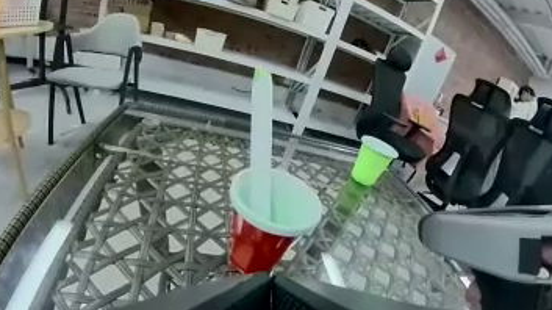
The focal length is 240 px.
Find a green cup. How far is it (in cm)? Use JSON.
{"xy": [379, 154], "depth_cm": 40.3}
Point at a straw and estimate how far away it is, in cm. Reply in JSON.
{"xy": [260, 196], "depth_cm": 19.1}
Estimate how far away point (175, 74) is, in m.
2.466
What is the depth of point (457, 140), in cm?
139.7
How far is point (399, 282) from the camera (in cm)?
25.9
